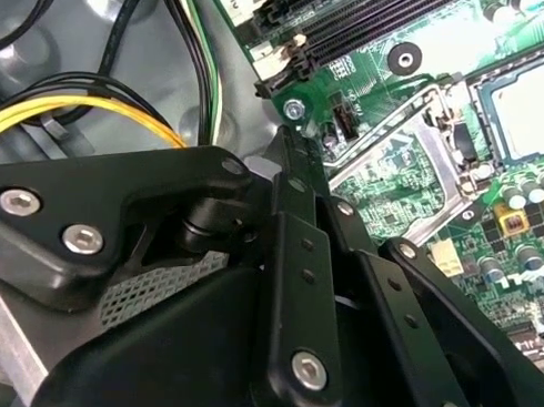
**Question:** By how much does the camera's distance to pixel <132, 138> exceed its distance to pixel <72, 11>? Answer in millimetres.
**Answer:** 29 mm

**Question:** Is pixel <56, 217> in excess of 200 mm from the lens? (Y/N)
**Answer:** N

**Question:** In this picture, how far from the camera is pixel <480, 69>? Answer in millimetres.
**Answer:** 155 mm

